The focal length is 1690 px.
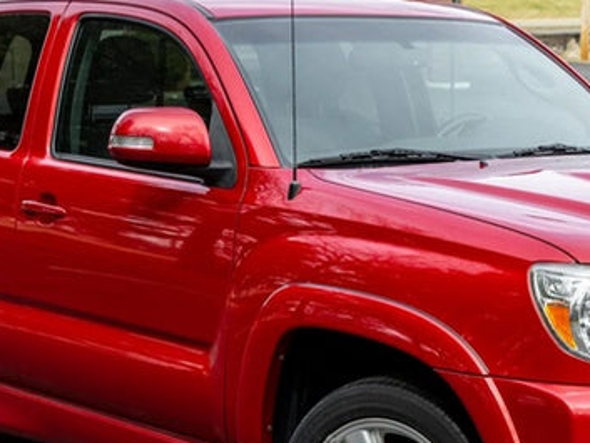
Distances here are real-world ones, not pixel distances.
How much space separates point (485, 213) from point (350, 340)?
1.99 feet

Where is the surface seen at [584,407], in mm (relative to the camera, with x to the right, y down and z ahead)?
(726, 465, 4203)

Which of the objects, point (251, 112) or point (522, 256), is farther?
point (251, 112)

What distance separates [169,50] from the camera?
571cm

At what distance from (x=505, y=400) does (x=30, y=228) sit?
219 cm

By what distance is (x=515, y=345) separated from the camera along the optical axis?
4.31 metres

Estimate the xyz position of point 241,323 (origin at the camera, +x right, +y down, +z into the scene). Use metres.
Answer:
(-0.16, 0.31, 5.06)

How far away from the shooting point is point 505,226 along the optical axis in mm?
4487

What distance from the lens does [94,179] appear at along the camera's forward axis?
18.6 ft

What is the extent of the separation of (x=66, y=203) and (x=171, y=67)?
1.91ft

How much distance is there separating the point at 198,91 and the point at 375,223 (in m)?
1.06

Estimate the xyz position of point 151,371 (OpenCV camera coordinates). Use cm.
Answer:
(-46, 48, 541)

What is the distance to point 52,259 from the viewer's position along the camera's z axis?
19.0 feet

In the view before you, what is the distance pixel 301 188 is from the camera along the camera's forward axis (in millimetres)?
5019

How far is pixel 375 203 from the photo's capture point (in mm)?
4796

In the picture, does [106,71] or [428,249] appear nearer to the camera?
[428,249]

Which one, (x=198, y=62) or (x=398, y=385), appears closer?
(x=398, y=385)

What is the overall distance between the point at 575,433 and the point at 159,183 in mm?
1790

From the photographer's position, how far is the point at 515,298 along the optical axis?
14.2 feet

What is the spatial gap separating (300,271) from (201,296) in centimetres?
47

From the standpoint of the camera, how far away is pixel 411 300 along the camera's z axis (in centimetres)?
455
